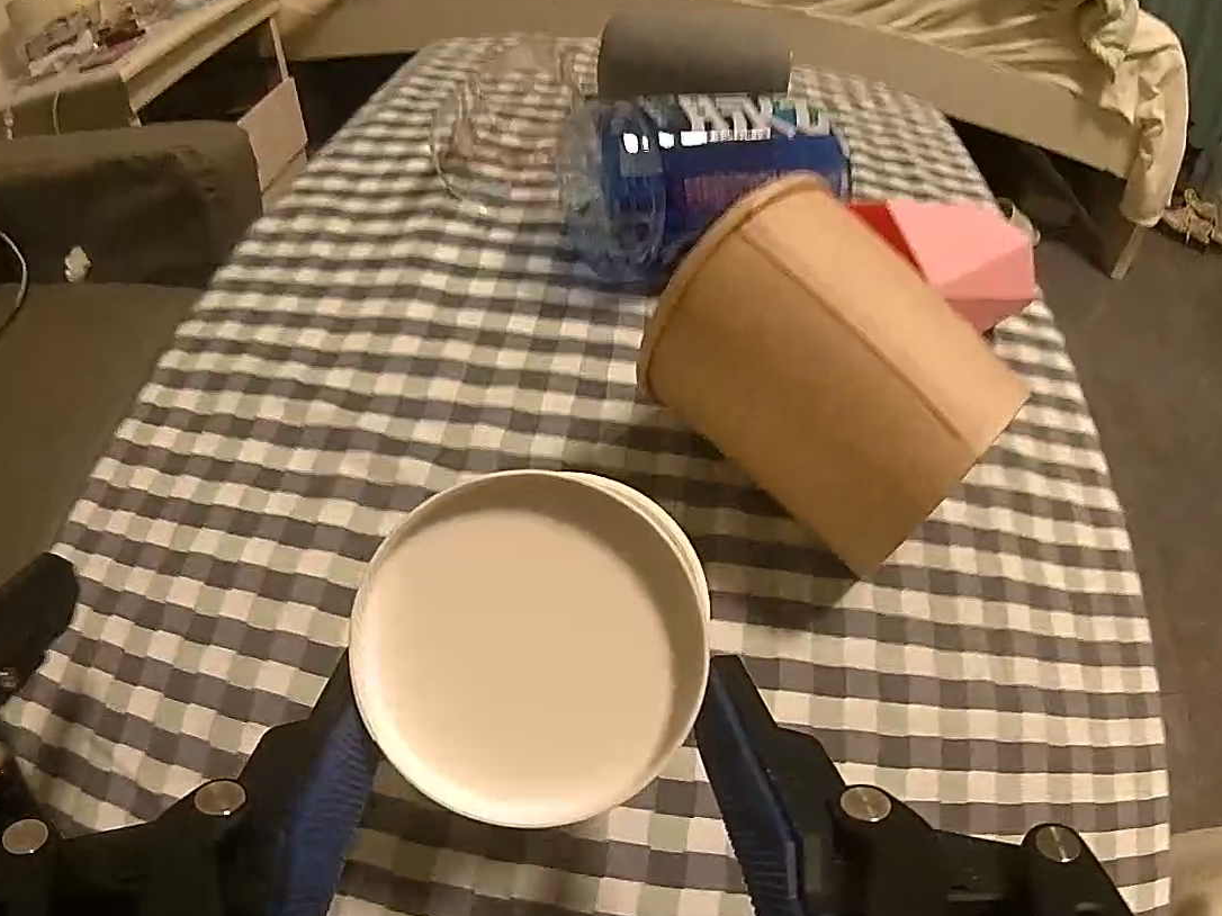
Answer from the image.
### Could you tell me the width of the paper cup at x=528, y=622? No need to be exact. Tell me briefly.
Looks like 5 cm.

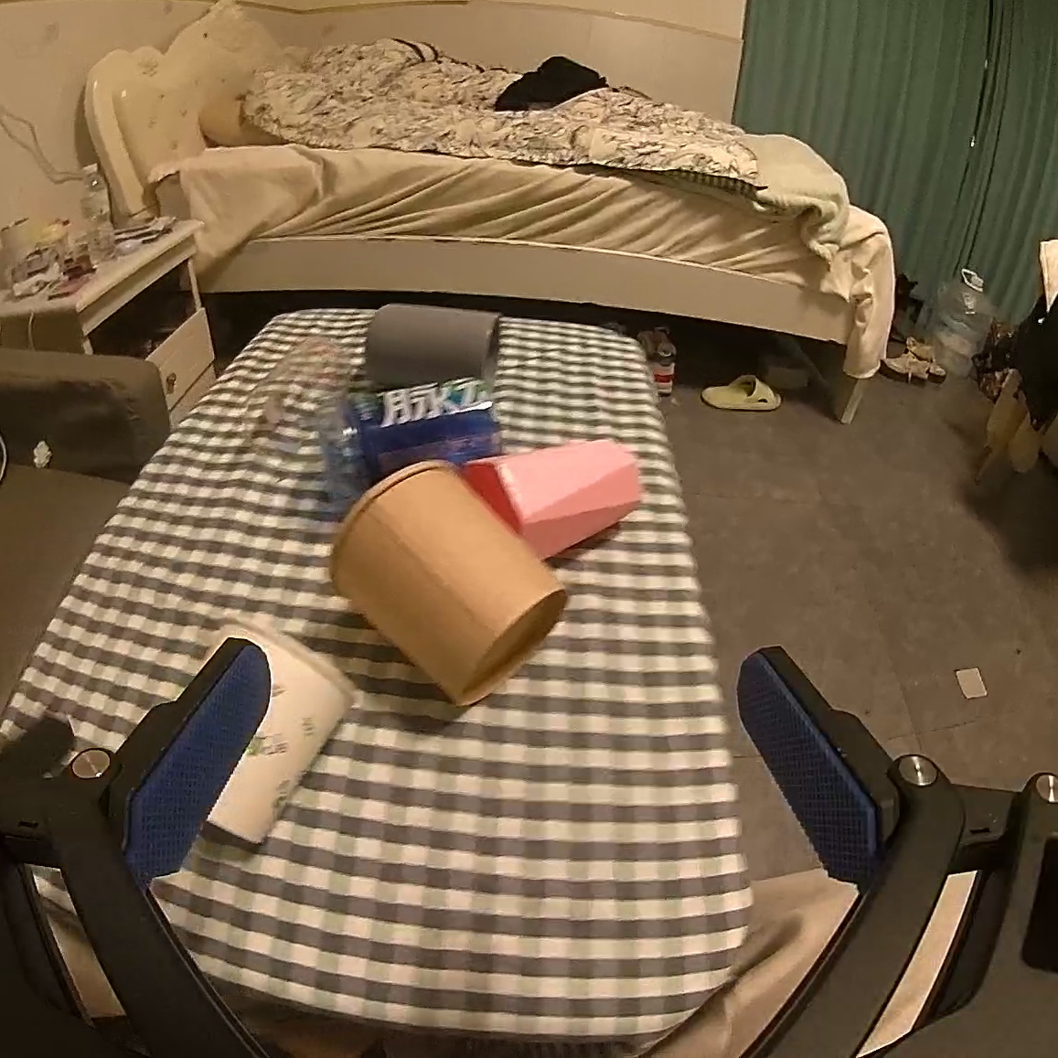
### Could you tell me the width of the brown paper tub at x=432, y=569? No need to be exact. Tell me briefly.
Looks like 7 cm.

